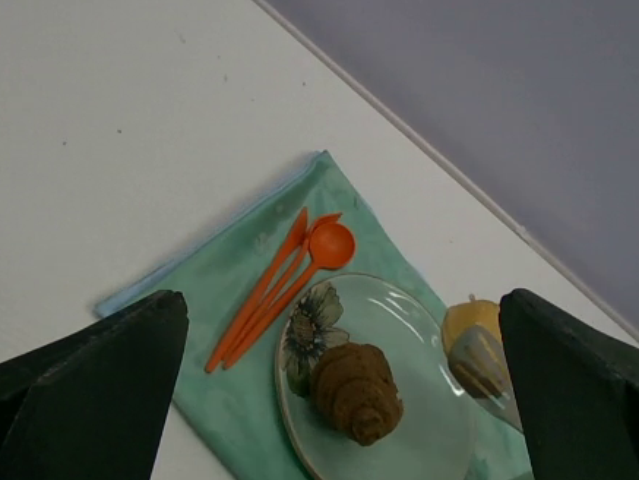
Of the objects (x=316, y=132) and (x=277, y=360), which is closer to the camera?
(x=277, y=360)

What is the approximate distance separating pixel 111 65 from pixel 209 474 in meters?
0.322

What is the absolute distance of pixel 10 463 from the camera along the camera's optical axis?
0.261ft

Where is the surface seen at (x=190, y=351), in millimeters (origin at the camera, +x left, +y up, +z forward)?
(83, -73, 381)

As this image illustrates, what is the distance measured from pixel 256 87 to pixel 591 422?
0.515 m

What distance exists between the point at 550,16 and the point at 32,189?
49.6 centimetres

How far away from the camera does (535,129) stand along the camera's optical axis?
2.131ft

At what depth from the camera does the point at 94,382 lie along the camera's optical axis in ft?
0.336

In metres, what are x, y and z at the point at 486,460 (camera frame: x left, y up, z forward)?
(-0.147, -0.194, 0.493)

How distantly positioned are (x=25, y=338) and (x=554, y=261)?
2.116 feet

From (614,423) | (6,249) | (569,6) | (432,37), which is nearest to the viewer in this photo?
(614,423)

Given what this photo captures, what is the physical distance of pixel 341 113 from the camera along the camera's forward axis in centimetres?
62.4

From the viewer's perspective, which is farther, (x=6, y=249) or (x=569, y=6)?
(x=569, y=6)

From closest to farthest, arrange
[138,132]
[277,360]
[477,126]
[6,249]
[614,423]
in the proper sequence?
1. [614,423]
2. [6,249]
3. [277,360]
4. [138,132]
5. [477,126]

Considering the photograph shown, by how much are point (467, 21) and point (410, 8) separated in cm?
6.3

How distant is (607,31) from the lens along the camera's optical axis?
0.553 metres

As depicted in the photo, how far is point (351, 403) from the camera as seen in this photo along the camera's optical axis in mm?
376

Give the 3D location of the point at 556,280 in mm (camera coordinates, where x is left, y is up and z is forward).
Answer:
(-309, -53, 724)

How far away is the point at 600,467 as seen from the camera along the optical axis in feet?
0.288

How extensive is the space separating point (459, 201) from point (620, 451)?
2.025 feet

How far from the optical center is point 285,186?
1.647 ft

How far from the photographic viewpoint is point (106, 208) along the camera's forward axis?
1.327 feet

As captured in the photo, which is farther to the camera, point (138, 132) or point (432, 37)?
point (432, 37)
